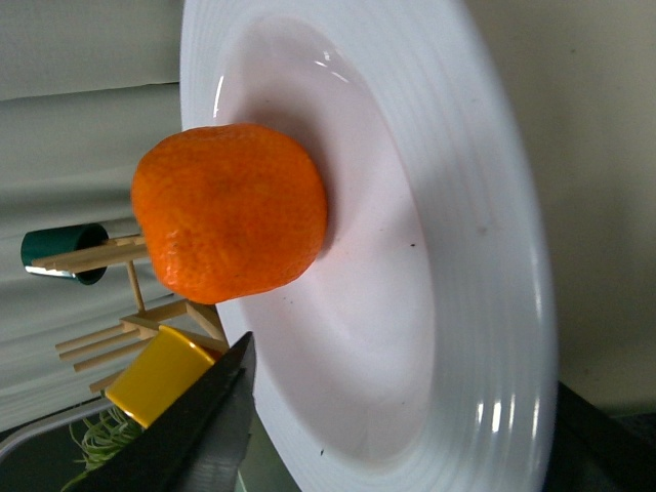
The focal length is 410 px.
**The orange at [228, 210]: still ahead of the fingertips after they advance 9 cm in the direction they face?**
nope

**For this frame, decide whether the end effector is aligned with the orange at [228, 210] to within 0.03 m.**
nope

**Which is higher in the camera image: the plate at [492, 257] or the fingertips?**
the plate at [492, 257]

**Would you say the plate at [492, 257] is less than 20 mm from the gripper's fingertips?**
nope

